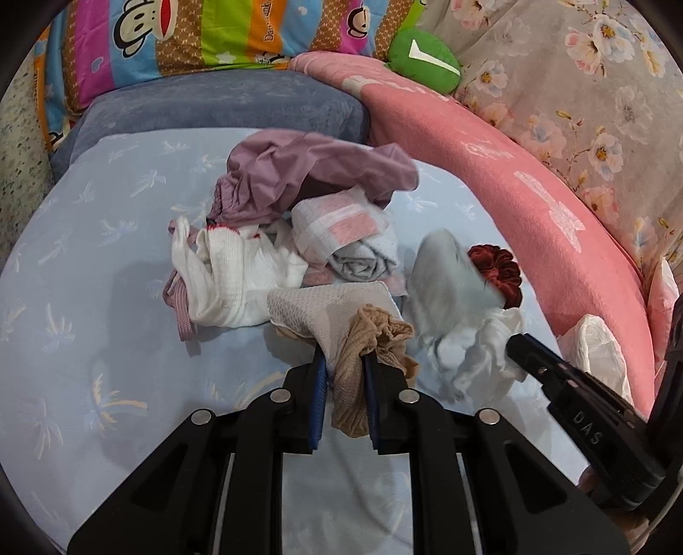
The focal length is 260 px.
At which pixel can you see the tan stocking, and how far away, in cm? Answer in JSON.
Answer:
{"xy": [356, 384], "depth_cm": 9.7}

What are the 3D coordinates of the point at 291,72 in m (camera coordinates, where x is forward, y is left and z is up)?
(0.663, 0.188, 0.692)

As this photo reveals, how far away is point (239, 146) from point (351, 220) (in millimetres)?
96

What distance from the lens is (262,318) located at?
163 millimetres

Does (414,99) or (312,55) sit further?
(312,55)

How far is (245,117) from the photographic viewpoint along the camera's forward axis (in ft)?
1.387

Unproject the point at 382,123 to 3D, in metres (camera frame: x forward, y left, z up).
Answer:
(0.572, -0.088, 0.390)

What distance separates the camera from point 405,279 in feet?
0.729

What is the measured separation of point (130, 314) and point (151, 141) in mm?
285

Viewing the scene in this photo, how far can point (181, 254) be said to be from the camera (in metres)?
0.128

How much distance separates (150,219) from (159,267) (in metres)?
0.061

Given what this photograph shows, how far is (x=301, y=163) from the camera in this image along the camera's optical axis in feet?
0.452

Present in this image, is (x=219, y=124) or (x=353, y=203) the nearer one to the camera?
(x=353, y=203)

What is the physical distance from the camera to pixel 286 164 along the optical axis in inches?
5.67

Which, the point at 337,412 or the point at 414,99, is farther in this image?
the point at 414,99

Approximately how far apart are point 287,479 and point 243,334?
94mm

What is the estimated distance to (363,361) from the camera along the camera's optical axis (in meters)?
0.099

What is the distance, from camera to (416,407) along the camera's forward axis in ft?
0.231
